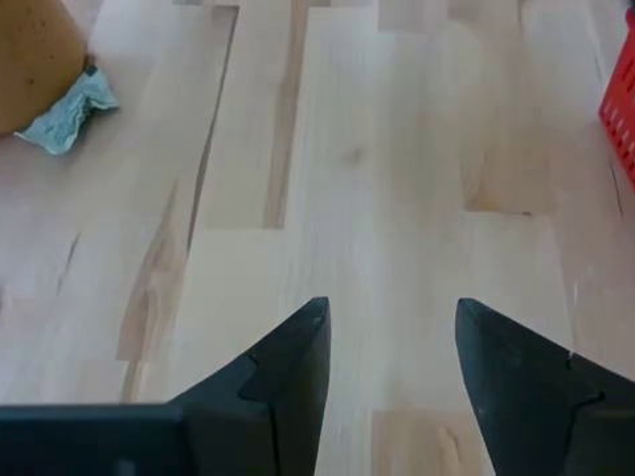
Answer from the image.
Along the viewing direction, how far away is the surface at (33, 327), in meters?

0.198

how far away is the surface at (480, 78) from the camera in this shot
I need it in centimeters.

23.8

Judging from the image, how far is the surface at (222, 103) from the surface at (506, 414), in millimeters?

217

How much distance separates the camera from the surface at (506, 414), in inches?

3.0

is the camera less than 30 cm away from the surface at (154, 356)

yes

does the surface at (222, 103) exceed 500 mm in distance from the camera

no

